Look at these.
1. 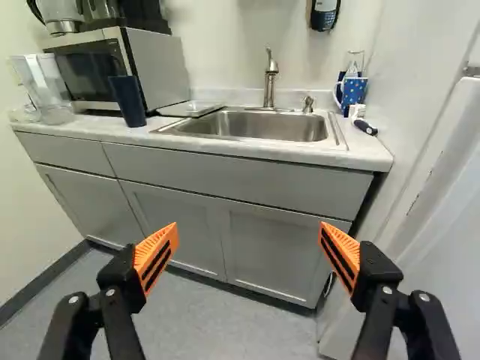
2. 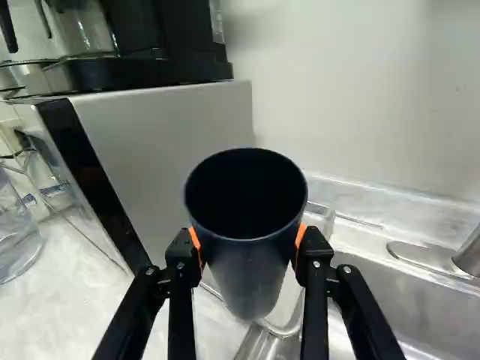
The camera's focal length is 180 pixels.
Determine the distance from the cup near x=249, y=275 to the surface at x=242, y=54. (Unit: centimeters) 52.1
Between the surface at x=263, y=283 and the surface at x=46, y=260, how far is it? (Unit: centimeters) 55.3
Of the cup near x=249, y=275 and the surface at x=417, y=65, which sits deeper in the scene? surface at x=417, y=65
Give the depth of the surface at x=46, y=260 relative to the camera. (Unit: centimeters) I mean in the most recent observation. 39.4
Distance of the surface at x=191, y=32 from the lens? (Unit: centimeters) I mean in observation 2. 28.2
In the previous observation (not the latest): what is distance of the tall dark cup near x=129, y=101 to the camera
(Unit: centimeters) 61.3
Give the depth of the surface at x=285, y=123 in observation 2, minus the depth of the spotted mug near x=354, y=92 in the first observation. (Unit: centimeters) -23.5
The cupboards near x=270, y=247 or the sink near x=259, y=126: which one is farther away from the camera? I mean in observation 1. sink
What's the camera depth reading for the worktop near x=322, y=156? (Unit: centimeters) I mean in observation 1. 44.7
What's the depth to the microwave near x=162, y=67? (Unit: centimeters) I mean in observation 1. 81.4
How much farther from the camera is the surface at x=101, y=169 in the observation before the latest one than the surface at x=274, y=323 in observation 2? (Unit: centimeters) 47.8
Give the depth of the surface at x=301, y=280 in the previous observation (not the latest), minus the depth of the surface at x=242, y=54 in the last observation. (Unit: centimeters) 30.3
